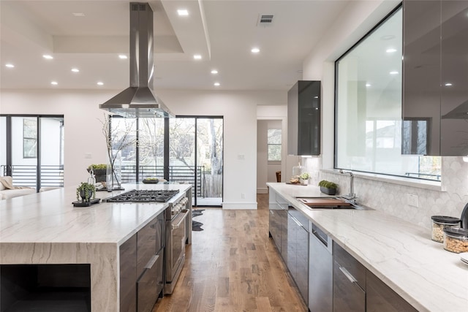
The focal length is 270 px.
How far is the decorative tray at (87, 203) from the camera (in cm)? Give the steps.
Endpoints: (72, 204), (100, 200)
True span ≈ 24.2 cm
Span in pixels = sqrt((100 - 72)^2 + (204 - 200)^2) = 28 px
Depth = focal length * true span / span in pixels = 270 * 24.2 / 28 = 233.4 cm
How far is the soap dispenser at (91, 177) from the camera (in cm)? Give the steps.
Endpoints: (92, 167), (92, 185)
True span ≈ 17.8 cm
Span in pixels = 185 - 167 = 18 px
Depth = focal length * true span / span in pixels = 270 * 17.8 / 18 = 267.0 cm
